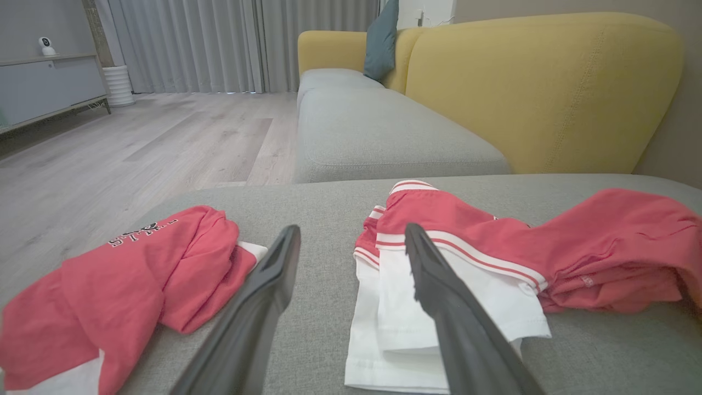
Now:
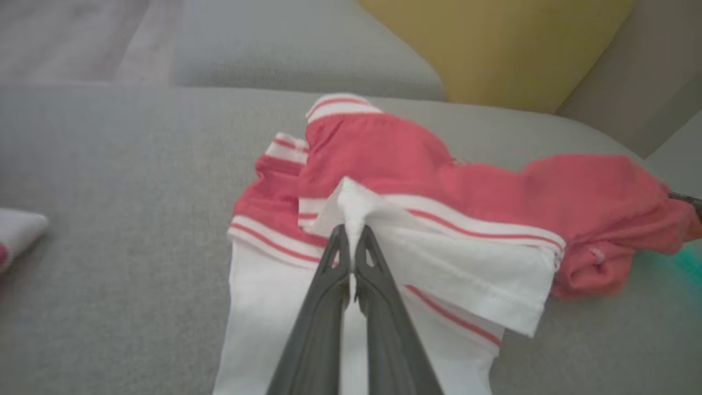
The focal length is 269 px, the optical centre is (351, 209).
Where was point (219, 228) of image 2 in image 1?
[346, 256]
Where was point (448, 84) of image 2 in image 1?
[512, 159]
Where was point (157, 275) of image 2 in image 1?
[319, 276]
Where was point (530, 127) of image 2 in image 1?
[586, 188]
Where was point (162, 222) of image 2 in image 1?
[318, 252]
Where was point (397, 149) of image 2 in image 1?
[449, 208]
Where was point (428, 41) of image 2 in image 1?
[488, 127]
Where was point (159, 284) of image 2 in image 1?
[320, 280]
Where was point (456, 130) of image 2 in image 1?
[508, 196]
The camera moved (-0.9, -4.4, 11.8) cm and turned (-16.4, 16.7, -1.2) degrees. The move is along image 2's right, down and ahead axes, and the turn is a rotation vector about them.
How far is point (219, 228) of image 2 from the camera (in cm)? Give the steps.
Match in image 1: (346, 256)
Lens distortion: small
Without the rotation = (346, 256) rotated by (16.4, -16.7, 1.2) degrees = (264, 177)
Disparity in y = 177 - 228 = -51 px
Pixels from centre = 177 - 209 = -32 px
Depth = (focal length · move down - pixels from centre · move ahead) / disparity = (269 · (-4.4) - (-32) · 11.8) / (-51) = (-1183.6 - (-377.6)) / (-51) = -806 / (-51) = 15.8 cm
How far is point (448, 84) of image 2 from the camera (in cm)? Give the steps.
Match in image 1: (512, 159)
Lens distortion: small
Without the rotation = (512, 159) rotated by (16.4, -16.7, 1.2) degrees = (430, 87)
Disparity in x = 430 - 448 = -18 px
Pixels from centre = 430 - 351 = 79 px
Depth = (focal length · move right - pixels from centre · move ahead) / disparity = (269 · (-0.9) - 79 · 11.8) / (-18) = (-242.1 - 932.2) / (-18) = -1174.3 / (-18) = 65.2 cm
